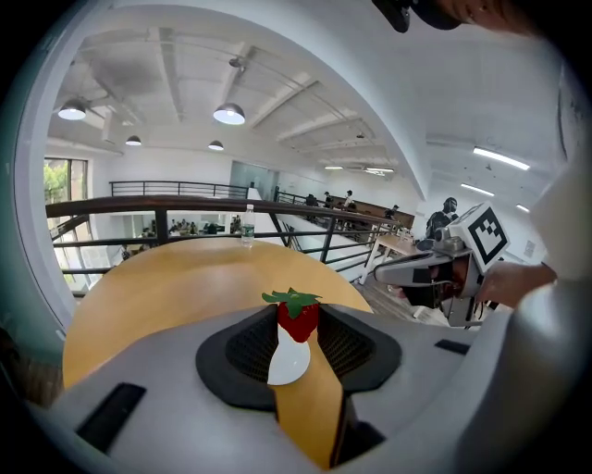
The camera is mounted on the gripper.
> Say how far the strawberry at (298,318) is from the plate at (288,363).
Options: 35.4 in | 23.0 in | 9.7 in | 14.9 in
9.7 in
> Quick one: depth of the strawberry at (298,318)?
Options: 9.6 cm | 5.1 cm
9.6 cm
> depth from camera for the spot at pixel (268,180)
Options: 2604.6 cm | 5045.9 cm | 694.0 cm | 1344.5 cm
694.0 cm
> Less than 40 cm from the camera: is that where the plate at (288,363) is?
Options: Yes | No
Yes
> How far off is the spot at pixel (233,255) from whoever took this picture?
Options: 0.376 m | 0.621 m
0.621 m
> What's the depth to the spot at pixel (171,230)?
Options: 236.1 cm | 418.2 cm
418.2 cm
